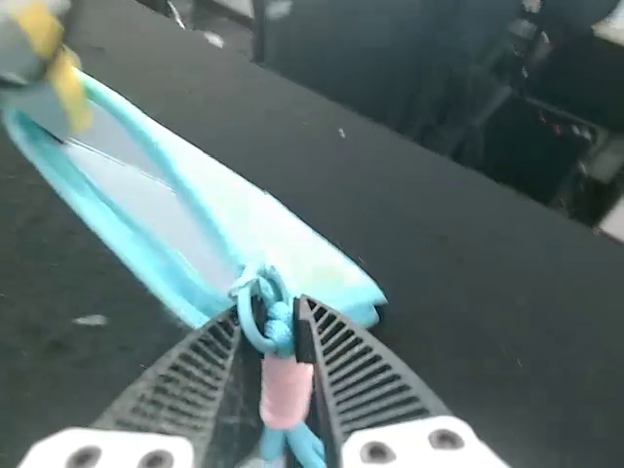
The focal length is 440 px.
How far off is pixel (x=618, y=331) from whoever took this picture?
31.0 cm, roughly.
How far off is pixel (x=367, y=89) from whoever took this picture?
74.6 cm, roughly.
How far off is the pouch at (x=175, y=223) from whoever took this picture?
15.0 cm, roughly.
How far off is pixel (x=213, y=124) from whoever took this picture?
41.9 cm, roughly.
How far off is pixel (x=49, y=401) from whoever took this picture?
22.5 cm, roughly.
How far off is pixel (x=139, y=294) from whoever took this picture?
27.6 cm, roughly.
